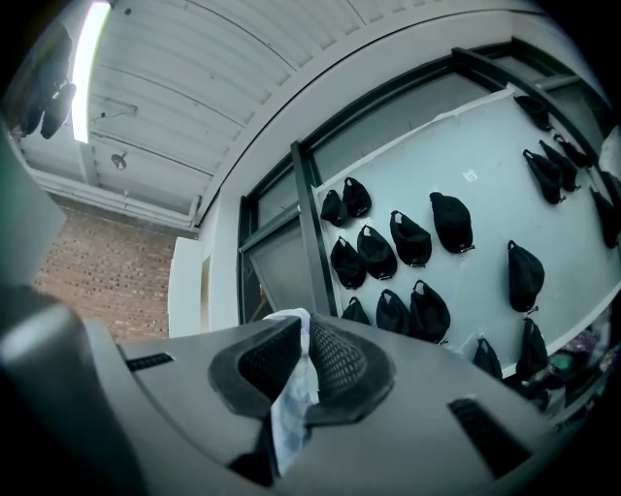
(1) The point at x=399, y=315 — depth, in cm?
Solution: 47.8 cm.
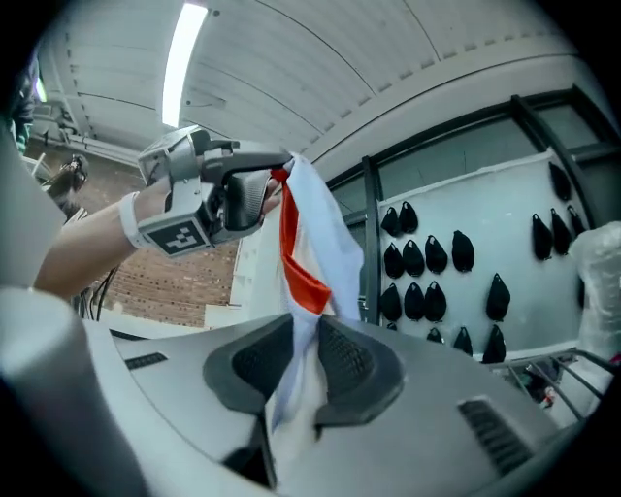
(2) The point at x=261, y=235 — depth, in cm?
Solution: 157.4 cm.
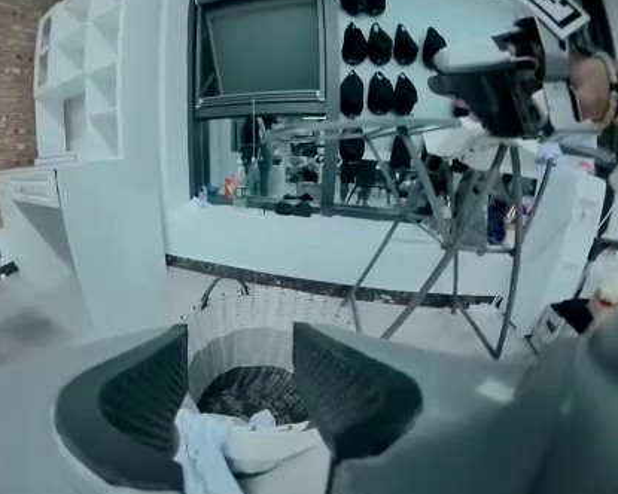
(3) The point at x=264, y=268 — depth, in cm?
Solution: 129.9 cm.
